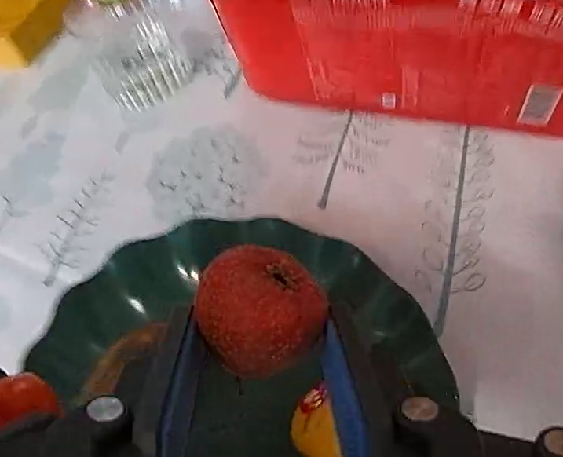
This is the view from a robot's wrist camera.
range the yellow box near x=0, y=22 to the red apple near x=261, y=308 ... 49.2 centimetres
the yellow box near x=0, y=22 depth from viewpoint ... 41.8 centimetres
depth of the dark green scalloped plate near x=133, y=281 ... 27.7 centimetres
